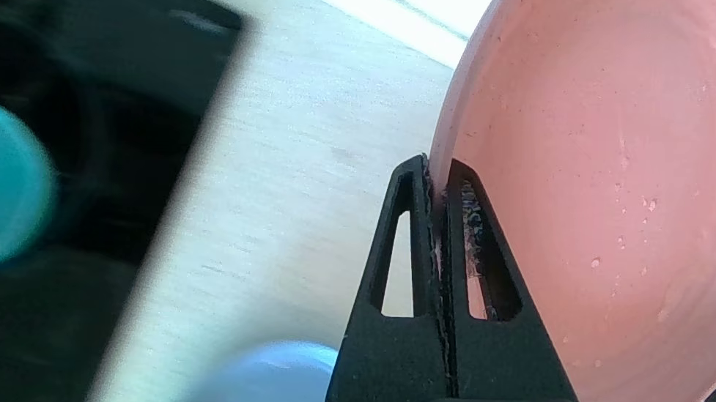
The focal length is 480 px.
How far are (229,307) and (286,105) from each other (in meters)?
0.186

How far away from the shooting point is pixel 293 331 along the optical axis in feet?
1.370

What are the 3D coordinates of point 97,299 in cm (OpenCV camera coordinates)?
(-19.7, 7.4, 37.3)

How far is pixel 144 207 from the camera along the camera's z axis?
0.393 meters

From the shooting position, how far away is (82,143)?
0.385m

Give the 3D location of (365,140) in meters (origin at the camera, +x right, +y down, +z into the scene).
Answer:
(0.007, -0.059, 0.465)

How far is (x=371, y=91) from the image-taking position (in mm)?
475

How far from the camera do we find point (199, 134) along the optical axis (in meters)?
0.416

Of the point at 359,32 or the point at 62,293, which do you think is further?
the point at 359,32

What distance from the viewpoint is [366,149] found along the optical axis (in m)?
0.465

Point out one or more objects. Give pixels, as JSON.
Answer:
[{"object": "pink plate", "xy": [644, 166]}]

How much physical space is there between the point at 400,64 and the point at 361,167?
11.9 centimetres

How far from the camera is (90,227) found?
378 millimetres

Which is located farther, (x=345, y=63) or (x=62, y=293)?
(x=345, y=63)

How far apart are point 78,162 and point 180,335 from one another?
157 millimetres

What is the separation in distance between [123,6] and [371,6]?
223mm

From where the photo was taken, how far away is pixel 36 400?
0.349 m
